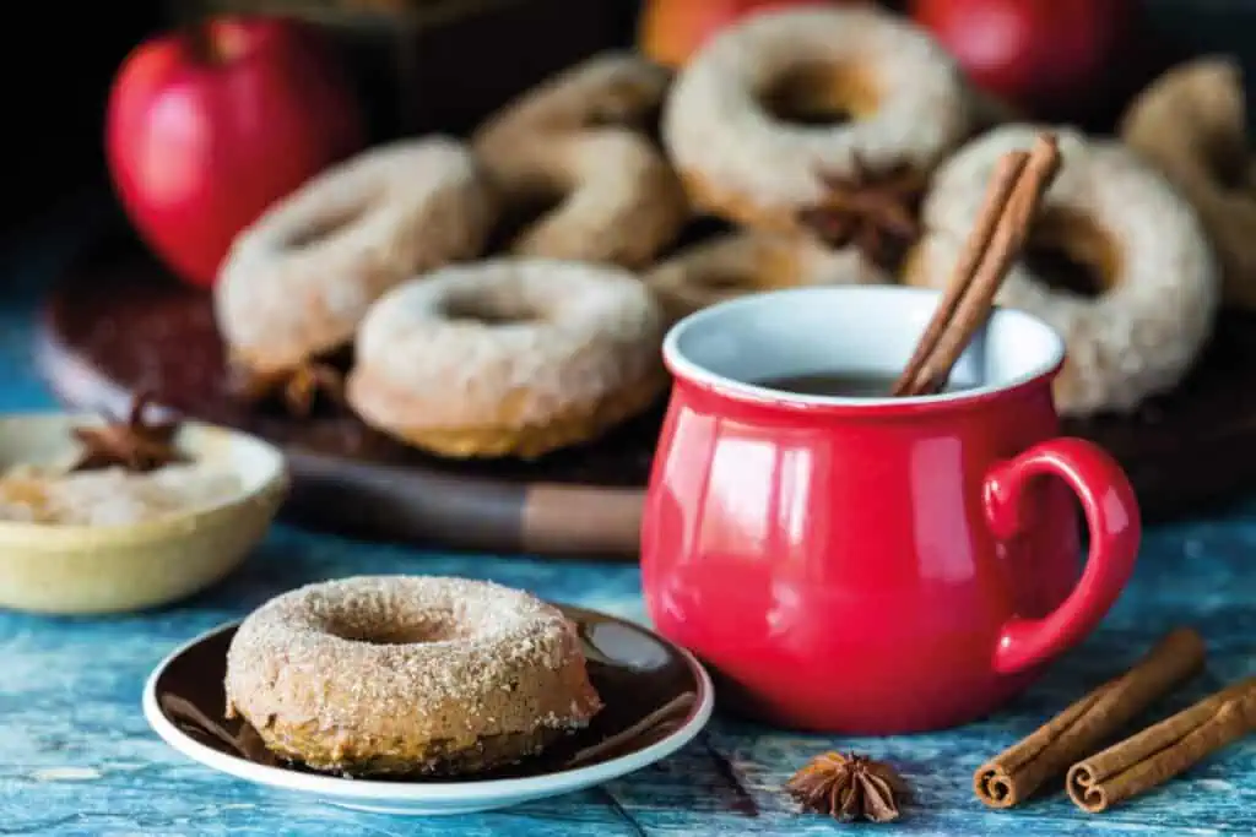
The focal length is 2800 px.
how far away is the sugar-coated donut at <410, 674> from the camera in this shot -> about 566 mm
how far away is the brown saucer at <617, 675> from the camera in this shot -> about 609 mm
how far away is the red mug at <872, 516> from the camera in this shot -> about 596 mm
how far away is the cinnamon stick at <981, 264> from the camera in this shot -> about 647 mm
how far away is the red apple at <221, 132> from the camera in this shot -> about 914 mm
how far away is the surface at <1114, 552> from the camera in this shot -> about 584 mm
